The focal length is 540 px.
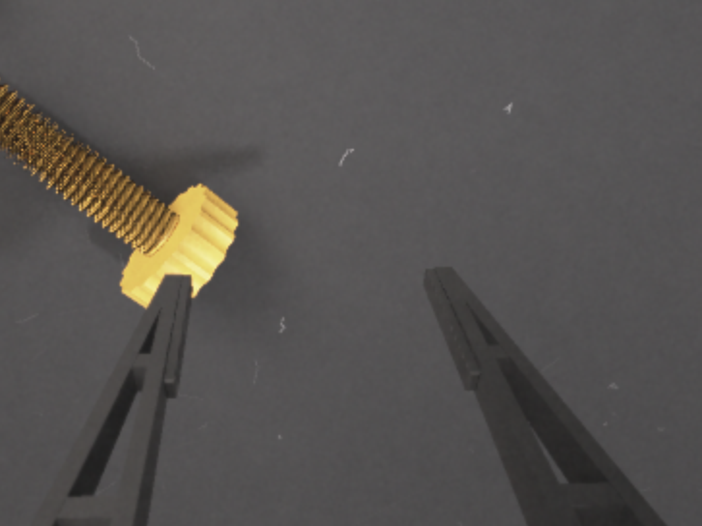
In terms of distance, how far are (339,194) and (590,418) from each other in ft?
0.647

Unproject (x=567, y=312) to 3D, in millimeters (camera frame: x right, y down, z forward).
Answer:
(97, 20, 275)

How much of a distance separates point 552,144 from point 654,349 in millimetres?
134

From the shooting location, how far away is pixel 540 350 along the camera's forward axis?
0.947 feet

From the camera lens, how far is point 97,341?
248 millimetres

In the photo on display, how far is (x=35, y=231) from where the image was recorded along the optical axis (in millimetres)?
208

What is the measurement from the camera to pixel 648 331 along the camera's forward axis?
0.290 m

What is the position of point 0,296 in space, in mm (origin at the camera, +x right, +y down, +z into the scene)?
(-155, 16, 225)

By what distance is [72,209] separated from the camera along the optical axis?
205 millimetres

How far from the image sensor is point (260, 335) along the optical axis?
259 mm

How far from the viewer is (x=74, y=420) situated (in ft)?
0.912

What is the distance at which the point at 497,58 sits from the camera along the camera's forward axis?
0.195m
